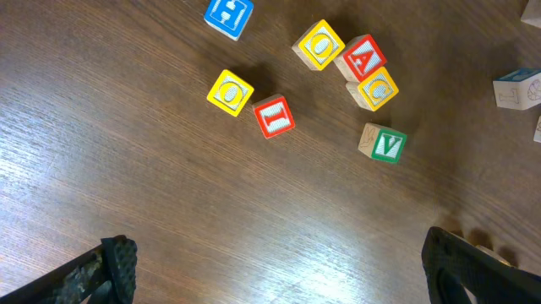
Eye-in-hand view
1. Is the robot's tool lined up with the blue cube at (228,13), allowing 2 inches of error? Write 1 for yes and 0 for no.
0
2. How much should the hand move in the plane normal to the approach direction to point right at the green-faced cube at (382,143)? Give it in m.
Right 0.107 meters, down 0.035 meters
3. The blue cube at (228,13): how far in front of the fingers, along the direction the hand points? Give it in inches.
Approx. 6.8 inches
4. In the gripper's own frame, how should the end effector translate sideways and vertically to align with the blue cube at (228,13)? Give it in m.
Left 0.033 meters, up 0.076 meters
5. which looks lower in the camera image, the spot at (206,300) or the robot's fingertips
The spot at (206,300)
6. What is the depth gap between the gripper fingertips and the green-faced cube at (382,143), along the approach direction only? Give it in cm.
Approx. 17.0 centimeters
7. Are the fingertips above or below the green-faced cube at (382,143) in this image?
Below
